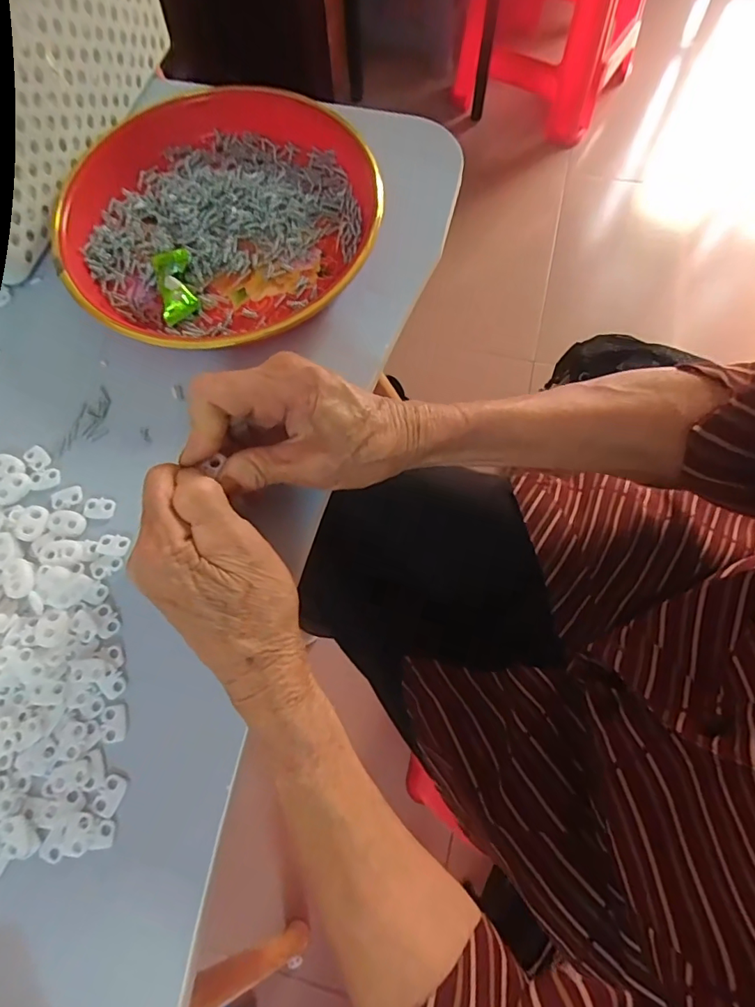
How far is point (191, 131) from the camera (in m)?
0.335
